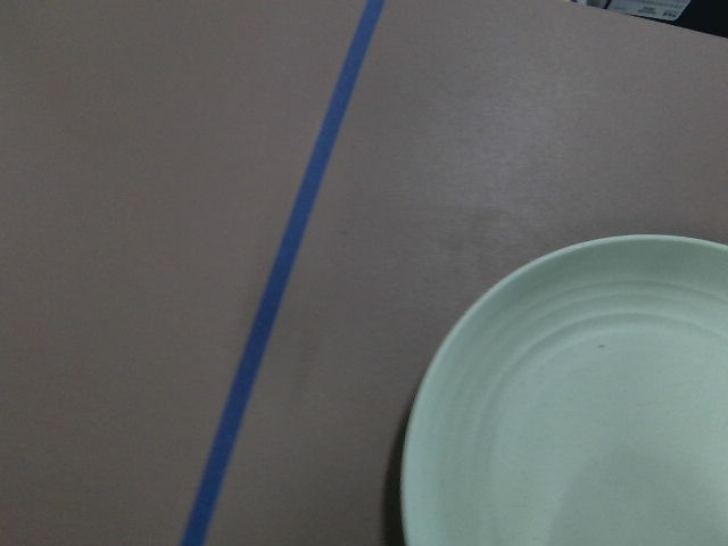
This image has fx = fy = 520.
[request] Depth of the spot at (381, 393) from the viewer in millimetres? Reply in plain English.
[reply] Seen from the camera, the spot at (381, 393) lies at a depth of 258 millimeters.
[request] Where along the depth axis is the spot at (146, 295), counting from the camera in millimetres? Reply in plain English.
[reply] From the lens, the spot at (146, 295) is about 277 millimeters away.
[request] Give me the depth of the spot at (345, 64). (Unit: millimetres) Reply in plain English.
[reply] The range from the camera to the spot at (345, 64) is 307 millimeters.
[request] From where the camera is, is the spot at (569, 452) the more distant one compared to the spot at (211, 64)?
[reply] No
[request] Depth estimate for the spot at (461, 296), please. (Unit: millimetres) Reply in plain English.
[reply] Looking through the camera, the spot at (461, 296) is about 267 millimeters away.
